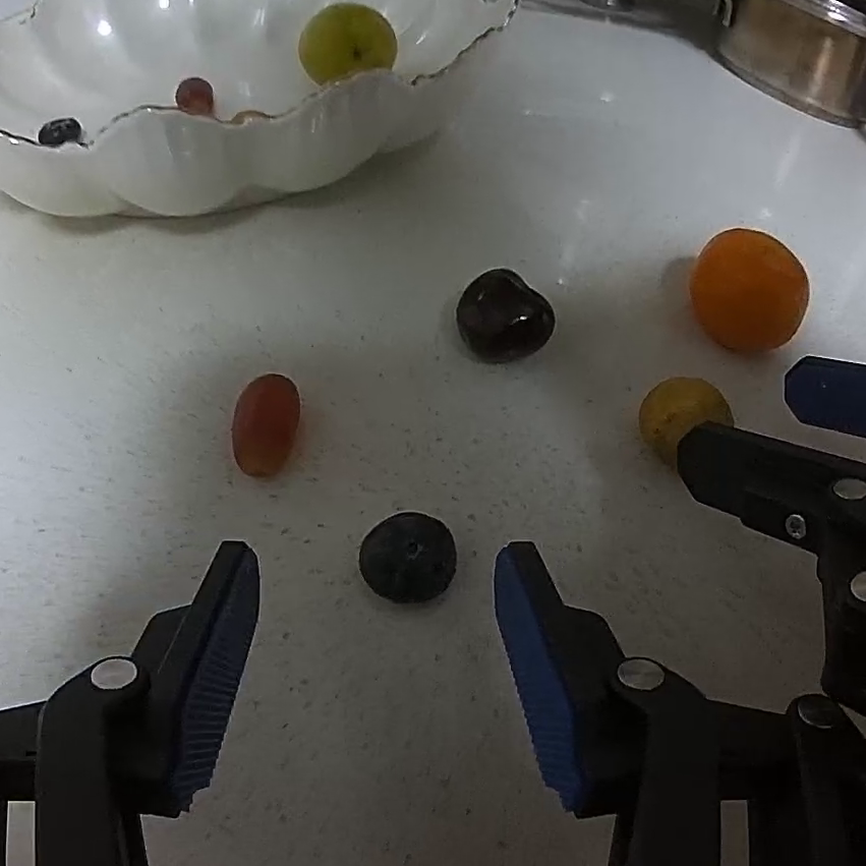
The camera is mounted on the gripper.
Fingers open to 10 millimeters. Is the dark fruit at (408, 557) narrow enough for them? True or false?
false
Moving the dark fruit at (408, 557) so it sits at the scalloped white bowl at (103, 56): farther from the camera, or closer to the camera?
farther
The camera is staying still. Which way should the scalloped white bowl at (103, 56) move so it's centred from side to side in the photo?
right
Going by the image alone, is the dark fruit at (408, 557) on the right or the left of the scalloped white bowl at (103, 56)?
right
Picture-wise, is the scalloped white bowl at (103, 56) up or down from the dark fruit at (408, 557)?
up
